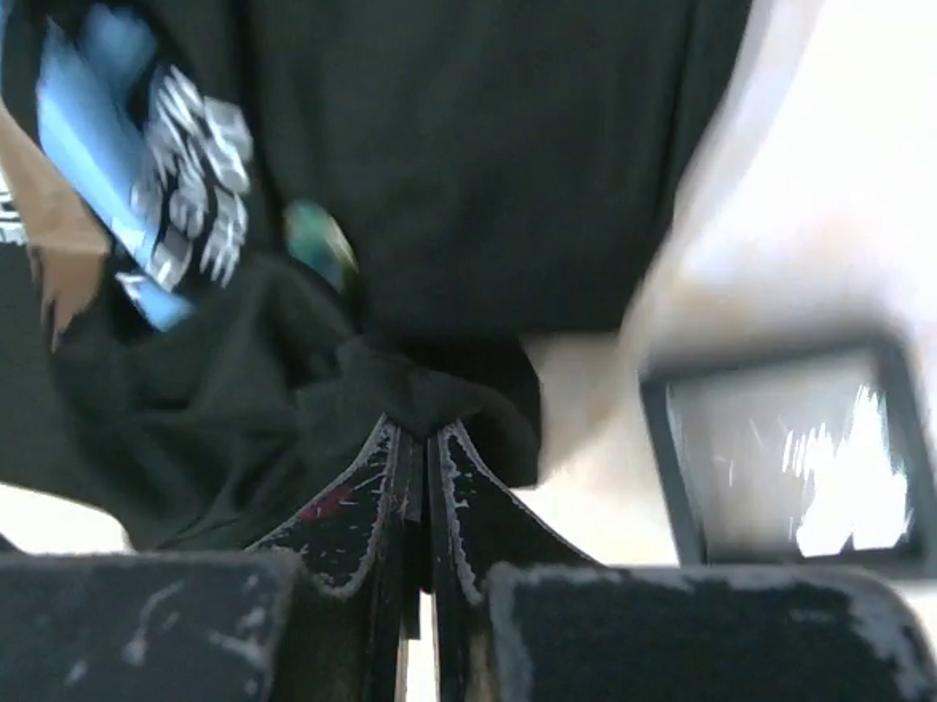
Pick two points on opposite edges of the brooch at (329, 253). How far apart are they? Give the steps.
True size ≈ 3.7 cm
Edge pixels: (285, 209), (359, 283)
Size in the image = sqrt((359 - 285)^2 + (283 - 209)^2) = 105 px
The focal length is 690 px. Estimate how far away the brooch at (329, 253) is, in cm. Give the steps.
Distance = focal length * true size / size in the image = 690 * 3.7 / 105 = 24.3 cm
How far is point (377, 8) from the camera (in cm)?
22.1
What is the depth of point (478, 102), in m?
0.215
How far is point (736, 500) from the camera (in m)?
0.212
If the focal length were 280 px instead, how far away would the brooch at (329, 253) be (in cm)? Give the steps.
Distance = focal length * true size / size in the image = 280 * 3.7 / 105 = 9.9 cm
